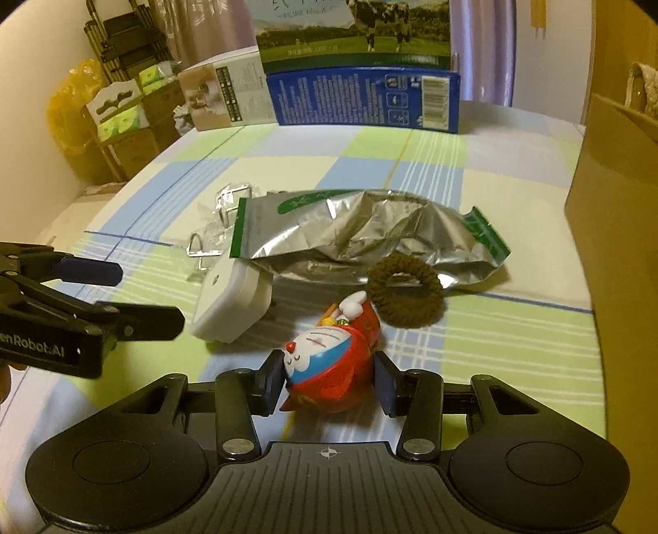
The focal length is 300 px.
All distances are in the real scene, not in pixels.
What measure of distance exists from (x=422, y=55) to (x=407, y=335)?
0.345 m

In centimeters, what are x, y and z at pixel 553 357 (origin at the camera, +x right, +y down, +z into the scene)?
(14.7, 4.7, 15.7)

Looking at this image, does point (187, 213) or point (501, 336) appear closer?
point (501, 336)

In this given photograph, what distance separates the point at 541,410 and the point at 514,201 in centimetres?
26.0

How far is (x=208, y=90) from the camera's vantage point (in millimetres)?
431

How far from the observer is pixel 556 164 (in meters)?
0.294

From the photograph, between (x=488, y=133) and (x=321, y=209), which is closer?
(x=321, y=209)

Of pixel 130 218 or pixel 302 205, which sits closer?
pixel 302 205

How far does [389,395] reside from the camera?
3.99 inches

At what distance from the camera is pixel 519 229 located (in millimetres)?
233

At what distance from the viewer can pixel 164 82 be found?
3.325 ft

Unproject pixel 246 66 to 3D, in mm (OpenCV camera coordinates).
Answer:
(-128, -344, 384)

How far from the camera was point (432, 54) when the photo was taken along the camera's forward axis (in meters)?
0.289

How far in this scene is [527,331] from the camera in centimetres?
17.3

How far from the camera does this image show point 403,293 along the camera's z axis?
0.189 metres

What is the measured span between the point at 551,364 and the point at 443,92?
340mm

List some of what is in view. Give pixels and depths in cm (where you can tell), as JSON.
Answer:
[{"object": "smaller beige box", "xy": [224, 99], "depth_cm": 44.2}, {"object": "brown hair tie", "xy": [405, 290]}, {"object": "checked tablecloth", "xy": [514, 341], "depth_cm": 17.1}, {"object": "white square plug-in light", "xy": [232, 298], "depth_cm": 16.4}, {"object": "crumpled silver foil pouch", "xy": [370, 238], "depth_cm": 19.4}, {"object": "brown cardboard box", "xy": [617, 230]}]

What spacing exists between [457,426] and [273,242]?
0.473 feet
